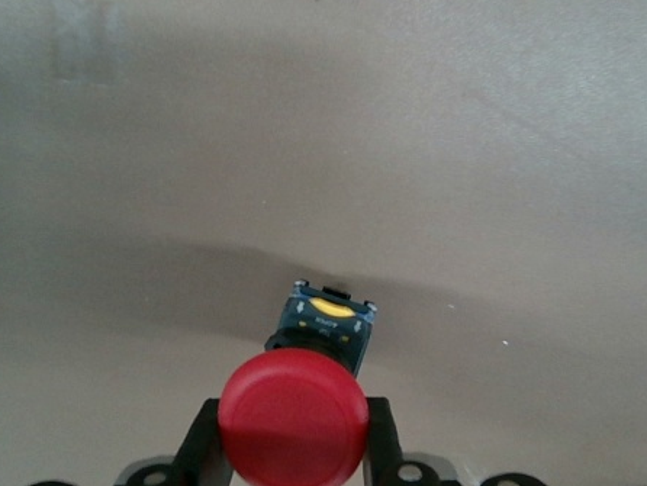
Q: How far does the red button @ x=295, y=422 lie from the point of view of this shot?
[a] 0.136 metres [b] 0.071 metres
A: [a] 0.136 metres
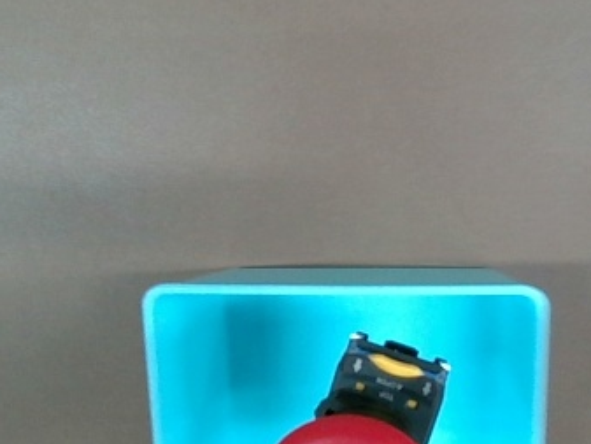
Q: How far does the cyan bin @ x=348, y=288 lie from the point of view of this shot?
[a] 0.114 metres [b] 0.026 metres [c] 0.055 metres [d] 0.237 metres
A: [d] 0.237 metres
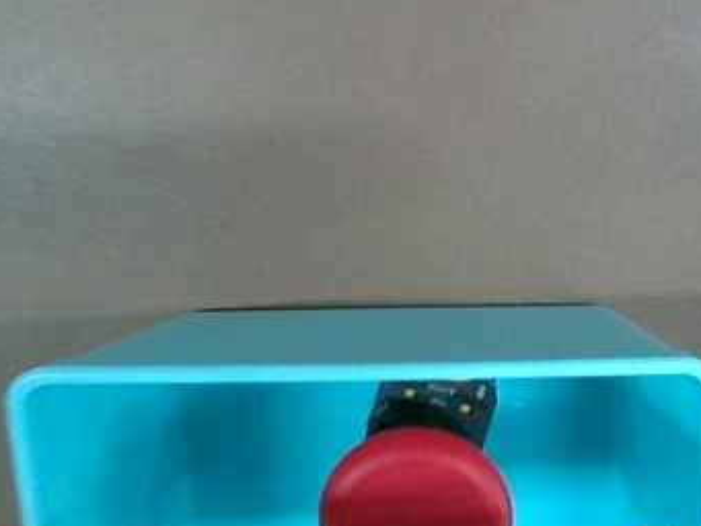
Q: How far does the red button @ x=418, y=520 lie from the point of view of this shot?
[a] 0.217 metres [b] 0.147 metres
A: [b] 0.147 metres
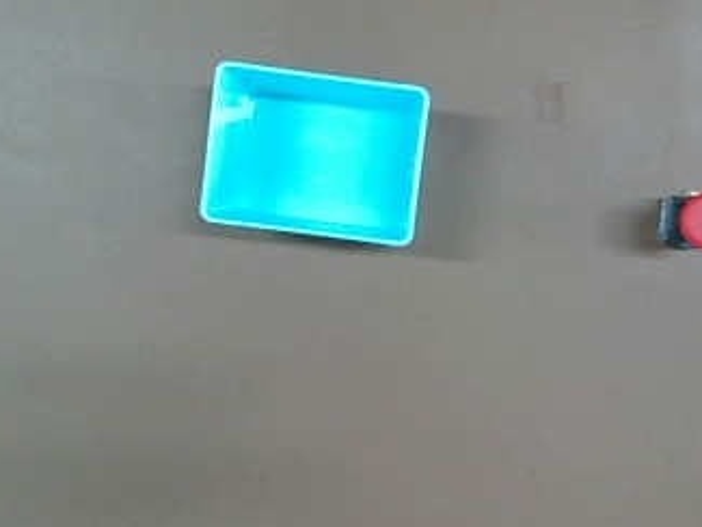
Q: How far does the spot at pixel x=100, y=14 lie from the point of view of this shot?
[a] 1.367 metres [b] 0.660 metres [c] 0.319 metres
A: [b] 0.660 metres
